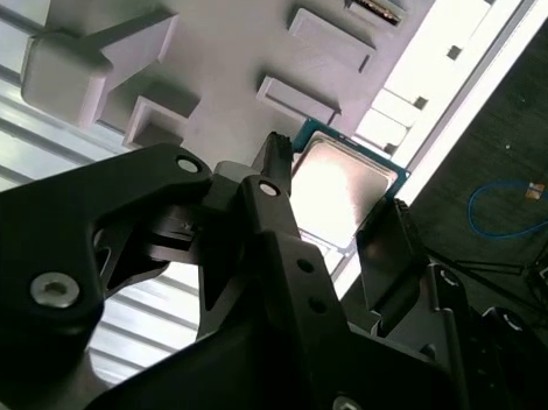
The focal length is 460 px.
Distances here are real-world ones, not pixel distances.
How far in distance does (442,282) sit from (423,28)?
24.1 centimetres

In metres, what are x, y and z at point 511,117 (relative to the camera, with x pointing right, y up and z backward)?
(0.618, 0.229, -1.169)

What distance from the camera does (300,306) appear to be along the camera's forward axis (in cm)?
7.9

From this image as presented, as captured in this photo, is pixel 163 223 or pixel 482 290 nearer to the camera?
pixel 163 223

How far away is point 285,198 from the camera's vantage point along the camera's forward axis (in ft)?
0.380

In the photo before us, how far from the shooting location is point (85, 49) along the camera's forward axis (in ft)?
0.632

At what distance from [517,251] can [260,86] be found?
1.289m

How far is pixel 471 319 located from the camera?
10.0 centimetres

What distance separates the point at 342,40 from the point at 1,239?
0.265 meters

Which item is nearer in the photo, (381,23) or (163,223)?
(163,223)

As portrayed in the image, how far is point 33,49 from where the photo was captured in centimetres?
18.4

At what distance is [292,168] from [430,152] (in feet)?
0.732

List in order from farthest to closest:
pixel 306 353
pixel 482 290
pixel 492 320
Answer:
pixel 482 290 > pixel 492 320 > pixel 306 353

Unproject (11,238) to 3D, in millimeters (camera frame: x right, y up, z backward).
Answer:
(-40, -5, -73)

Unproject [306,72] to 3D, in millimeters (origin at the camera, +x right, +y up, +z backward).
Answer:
(22, 90, -315)

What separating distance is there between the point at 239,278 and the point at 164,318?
366mm

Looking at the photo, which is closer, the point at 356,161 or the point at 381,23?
the point at 356,161

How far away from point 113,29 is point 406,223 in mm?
176

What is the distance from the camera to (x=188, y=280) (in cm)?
41.7

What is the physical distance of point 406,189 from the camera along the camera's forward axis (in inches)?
14.15

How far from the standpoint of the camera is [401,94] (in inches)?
12.89

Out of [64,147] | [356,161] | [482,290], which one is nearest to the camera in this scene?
[356,161]

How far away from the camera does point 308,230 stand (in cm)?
15.5
